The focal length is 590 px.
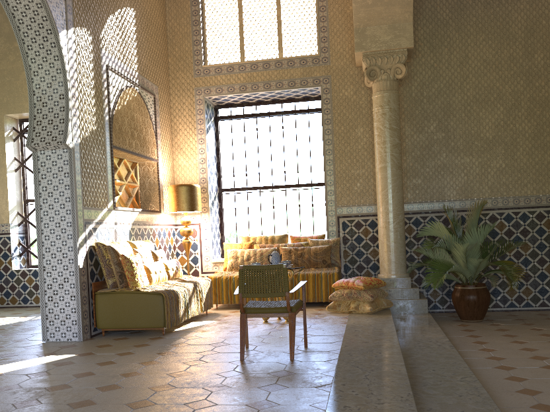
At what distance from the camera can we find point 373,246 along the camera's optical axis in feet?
44.3

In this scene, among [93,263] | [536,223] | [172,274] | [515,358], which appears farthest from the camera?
[536,223]

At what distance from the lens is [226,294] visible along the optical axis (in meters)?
12.6

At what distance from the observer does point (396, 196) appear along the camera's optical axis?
1258 cm

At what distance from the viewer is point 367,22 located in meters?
12.6

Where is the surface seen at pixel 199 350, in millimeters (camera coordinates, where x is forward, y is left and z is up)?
(8097, 1055, -2029)

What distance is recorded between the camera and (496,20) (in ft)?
43.6

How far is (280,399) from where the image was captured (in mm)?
5469

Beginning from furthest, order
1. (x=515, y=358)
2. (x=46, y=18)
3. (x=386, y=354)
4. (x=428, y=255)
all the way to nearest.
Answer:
(x=428, y=255) → (x=46, y=18) → (x=515, y=358) → (x=386, y=354)

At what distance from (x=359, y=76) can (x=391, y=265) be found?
4441 mm

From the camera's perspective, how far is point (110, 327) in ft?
31.4

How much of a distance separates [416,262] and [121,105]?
7.23 meters

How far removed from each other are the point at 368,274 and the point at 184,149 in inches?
210

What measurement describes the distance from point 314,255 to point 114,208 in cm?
452

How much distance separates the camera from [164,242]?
1339 cm

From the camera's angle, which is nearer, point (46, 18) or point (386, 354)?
point (386, 354)

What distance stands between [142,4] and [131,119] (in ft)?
9.28

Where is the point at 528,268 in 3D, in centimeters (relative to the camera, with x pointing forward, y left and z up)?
(1294, -560, -138)

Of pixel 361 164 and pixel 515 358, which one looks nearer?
pixel 515 358

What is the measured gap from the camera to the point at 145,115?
41.6 ft

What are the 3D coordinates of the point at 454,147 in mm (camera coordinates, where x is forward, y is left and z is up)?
(13305, -4025, 1303)

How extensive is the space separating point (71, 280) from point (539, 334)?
7.99 m

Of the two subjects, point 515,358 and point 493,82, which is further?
point 493,82
